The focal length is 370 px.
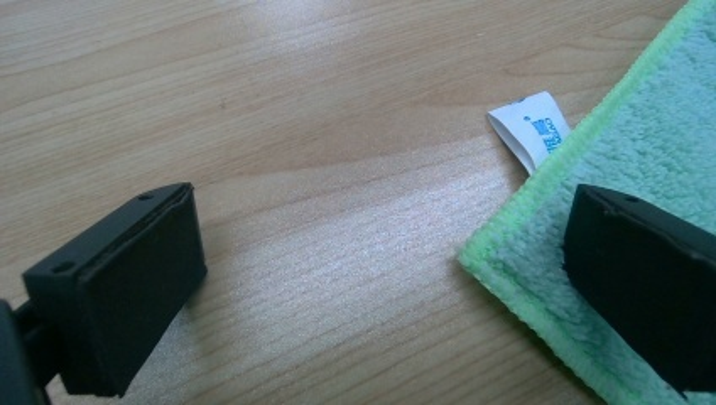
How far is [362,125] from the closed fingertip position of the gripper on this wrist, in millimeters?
27

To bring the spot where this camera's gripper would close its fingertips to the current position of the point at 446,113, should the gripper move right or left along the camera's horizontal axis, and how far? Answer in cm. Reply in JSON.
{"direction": "right", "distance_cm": 1.8}

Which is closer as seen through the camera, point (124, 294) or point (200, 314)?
point (124, 294)

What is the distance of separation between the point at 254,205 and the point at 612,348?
92 mm

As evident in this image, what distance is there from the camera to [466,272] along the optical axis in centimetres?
9.5

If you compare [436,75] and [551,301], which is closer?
[551,301]

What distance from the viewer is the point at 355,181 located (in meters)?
0.105

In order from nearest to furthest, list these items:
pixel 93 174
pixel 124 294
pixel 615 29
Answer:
pixel 124 294 → pixel 93 174 → pixel 615 29

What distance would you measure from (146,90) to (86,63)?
25 millimetres

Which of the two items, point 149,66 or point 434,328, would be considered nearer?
point 434,328

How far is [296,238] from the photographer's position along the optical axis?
99mm

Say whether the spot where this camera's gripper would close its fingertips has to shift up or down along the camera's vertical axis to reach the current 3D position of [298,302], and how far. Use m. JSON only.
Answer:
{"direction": "down", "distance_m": 0.023}

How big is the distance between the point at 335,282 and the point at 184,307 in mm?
38

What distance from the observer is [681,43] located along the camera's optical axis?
0.111 m

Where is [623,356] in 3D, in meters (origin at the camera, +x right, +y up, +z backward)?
(0.057, -0.033, -0.078)

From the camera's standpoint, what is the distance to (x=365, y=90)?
0.388 ft

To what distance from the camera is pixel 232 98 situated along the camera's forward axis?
0.116 meters

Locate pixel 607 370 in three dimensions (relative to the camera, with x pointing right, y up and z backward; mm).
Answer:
(53, -36, -77)

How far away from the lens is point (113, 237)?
0.062 metres

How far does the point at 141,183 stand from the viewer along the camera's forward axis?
104mm

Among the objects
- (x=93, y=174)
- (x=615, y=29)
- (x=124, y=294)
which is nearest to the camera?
(x=124, y=294)

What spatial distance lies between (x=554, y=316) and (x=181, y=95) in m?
0.122

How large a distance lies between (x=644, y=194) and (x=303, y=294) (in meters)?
0.091

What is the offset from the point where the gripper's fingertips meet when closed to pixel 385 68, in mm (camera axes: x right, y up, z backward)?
(-1, 47, -10)

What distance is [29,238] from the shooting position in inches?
3.82

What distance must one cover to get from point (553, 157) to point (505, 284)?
3.7 cm

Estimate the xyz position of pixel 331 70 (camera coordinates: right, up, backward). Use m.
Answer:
(-0.009, 0.044, -0.121)
